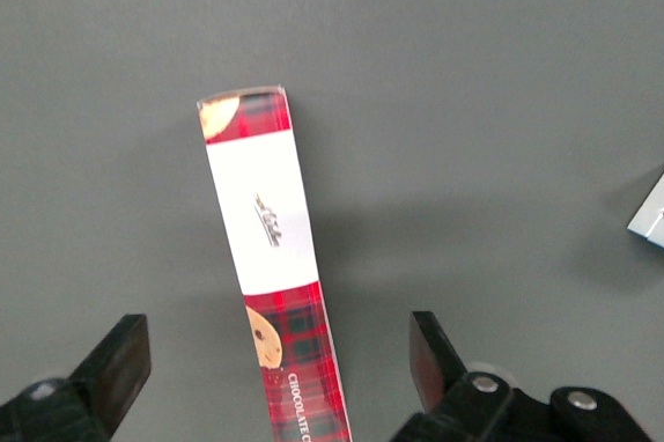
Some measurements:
Tell me how far the end effector's fingertips are from the red cookie box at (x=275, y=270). Give it in cm. A rough figure will do.
6 centimeters
